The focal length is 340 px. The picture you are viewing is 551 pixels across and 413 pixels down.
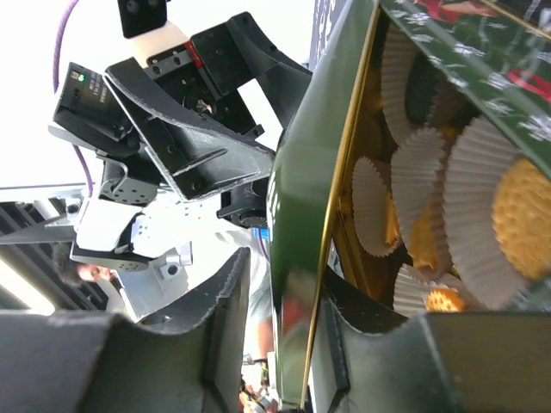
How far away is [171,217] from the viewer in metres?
0.500

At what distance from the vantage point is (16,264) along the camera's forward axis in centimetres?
245.5

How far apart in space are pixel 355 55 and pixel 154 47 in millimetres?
192

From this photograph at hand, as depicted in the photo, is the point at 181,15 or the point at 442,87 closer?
the point at 442,87

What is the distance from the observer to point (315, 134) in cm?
9.0

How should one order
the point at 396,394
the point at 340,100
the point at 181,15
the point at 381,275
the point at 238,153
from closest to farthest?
the point at 396,394
the point at 340,100
the point at 238,153
the point at 381,275
the point at 181,15

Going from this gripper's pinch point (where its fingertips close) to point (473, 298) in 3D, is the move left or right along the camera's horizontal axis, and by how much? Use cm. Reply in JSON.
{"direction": "right", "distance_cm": 9.0}

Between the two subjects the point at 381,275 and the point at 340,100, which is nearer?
the point at 340,100

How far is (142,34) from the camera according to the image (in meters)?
0.241

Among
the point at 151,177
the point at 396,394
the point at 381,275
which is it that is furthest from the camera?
the point at 151,177

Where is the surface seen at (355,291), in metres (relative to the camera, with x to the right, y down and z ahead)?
(0.021, 0.023, 0.094)

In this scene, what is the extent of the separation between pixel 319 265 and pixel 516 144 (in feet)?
0.199

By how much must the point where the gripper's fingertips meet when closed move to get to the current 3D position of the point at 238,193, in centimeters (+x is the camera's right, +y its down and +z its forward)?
(-5.3, -4.3, 31.7)

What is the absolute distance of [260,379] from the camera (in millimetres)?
1044

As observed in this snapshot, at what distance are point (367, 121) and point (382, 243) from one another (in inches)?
3.61

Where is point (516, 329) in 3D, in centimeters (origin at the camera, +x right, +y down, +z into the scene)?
(2.3, 1.2, 3.2)

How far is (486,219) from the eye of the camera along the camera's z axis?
0.148 meters

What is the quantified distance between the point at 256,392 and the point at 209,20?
0.993 meters

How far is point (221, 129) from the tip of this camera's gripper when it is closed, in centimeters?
9.2

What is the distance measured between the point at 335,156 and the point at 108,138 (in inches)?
10.55

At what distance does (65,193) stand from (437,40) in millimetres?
933

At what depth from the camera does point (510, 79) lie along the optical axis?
0.106 m

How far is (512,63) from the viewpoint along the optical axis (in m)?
0.116

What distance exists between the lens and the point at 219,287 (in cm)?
9.6

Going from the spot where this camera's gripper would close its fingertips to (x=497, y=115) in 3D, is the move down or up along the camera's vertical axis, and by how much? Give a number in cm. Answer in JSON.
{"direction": "up", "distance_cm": 4.6}

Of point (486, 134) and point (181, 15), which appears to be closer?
point (486, 134)

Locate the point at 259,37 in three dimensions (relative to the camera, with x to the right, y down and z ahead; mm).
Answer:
(-15, -137, 266)
